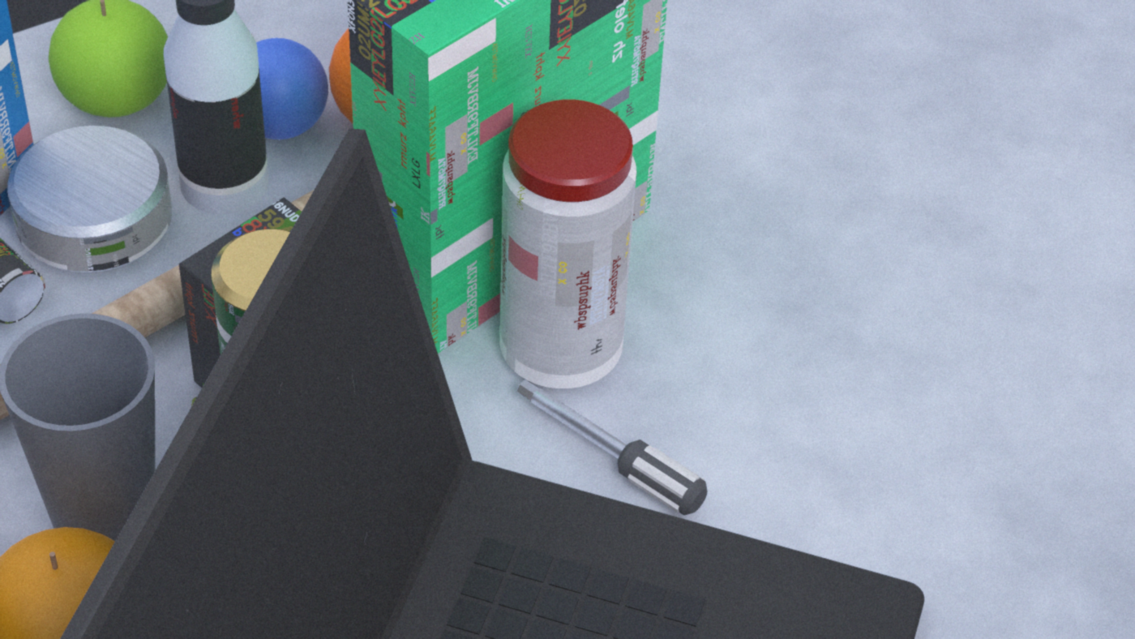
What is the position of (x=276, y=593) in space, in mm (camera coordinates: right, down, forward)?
(-122, 115, 981)

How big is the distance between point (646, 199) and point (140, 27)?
11.71 inches

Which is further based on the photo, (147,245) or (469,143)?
(147,245)

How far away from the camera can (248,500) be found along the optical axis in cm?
95.1

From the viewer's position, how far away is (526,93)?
3.759 ft

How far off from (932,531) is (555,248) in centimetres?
23.5

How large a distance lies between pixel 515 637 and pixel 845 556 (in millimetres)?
173

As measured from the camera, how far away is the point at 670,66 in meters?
1.384

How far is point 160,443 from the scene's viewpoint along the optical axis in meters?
1.183

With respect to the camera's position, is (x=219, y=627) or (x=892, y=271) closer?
(x=219, y=627)

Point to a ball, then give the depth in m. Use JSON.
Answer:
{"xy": [290, 87], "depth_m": 1.292}

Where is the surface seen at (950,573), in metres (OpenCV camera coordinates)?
(0.187, 0.124, 1.146)

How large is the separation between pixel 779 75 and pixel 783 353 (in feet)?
0.716

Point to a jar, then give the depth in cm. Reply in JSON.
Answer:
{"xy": [566, 242], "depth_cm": 112.7}

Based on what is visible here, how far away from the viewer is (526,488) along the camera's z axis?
115.7 centimetres

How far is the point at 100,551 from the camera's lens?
105.4cm

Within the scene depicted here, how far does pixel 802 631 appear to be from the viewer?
1.106 meters

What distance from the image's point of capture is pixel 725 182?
1.321 metres
